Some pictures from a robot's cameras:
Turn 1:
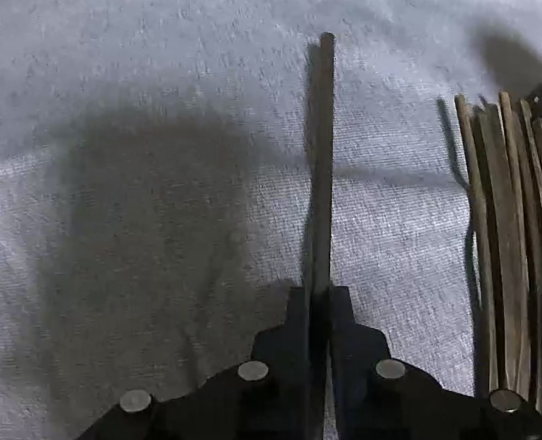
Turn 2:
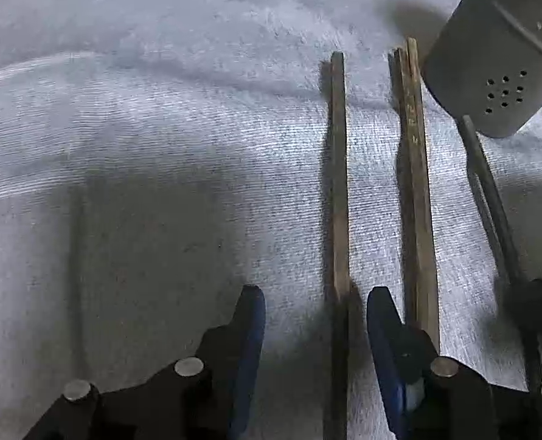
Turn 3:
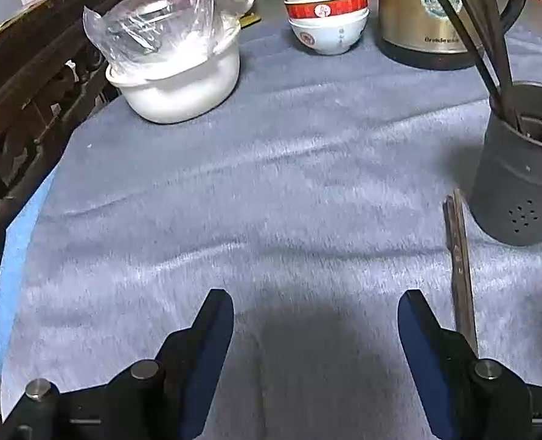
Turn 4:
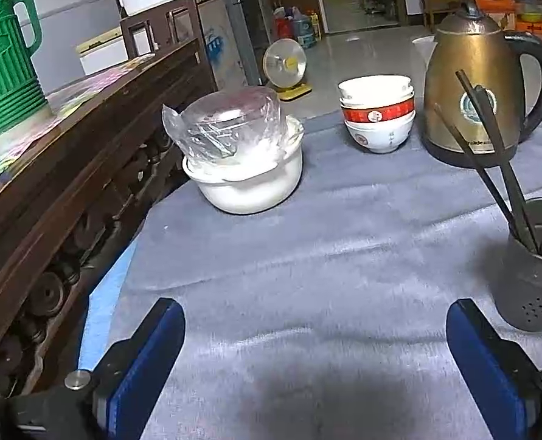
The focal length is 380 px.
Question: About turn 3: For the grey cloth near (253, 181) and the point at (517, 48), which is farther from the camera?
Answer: the point at (517, 48)

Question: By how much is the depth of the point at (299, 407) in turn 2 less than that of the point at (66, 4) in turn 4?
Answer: 1.45 metres

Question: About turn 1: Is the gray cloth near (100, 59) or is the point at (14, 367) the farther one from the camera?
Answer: the gray cloth near (100, 59)

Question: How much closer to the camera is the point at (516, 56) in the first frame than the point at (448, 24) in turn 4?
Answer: 0.23 metres

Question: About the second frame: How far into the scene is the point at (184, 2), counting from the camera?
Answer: ~0.19 metres

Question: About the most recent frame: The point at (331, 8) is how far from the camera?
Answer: ~4.23 metres

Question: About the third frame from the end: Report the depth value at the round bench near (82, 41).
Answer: ~0.17 metres

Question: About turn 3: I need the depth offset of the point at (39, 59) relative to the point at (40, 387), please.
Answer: ~0.36 metres

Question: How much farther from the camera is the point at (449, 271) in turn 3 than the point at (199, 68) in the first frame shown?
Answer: 0.09 metres

